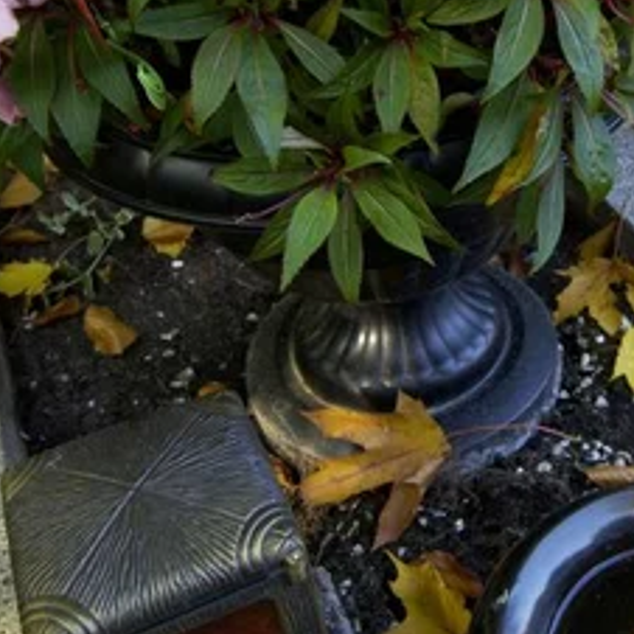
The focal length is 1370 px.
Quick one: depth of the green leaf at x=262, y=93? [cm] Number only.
57.9
